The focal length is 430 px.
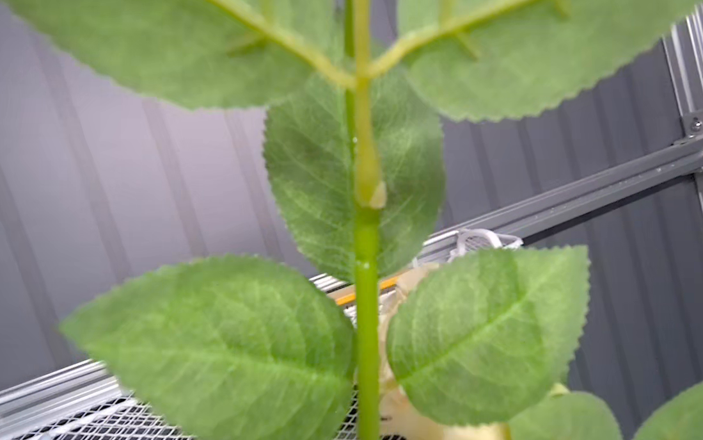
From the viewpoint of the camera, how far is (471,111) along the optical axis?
0.076 meters

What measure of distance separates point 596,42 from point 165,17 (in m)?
0.062

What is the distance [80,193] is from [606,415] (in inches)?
13.65

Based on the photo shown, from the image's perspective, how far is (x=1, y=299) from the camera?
0.301m

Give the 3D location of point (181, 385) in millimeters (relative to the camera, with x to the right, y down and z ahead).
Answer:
(-28, 26, 71)

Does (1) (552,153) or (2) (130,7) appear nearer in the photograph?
(2) (130,7)

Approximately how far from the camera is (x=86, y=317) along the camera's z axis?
70 mm

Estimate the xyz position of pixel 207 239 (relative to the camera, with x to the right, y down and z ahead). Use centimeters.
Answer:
(-11.3, 1.6, 34.4)

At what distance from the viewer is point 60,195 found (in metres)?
0.318

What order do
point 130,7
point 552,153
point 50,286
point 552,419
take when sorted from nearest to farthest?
1. point 130,7
2. point 552,419
3. point 50,286
4. point 552,153

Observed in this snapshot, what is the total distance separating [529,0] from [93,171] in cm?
33.9

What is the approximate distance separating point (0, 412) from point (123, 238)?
0.127 metres

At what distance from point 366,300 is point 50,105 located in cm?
33.6

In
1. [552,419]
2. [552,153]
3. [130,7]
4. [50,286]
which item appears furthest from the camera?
[552,153]

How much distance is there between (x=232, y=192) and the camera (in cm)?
35.4

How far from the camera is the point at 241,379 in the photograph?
0.075 metres

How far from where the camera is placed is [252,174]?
1.179 ft

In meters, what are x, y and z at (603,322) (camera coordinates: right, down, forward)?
(0.284, 0.109, 0.467)

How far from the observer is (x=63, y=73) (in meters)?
0.328

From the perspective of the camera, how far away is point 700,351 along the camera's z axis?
1.659 ft

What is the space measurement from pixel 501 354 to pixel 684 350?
0.577 metres

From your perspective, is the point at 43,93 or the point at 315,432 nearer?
the point at 315,432

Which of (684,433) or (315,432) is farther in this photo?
(684,433)
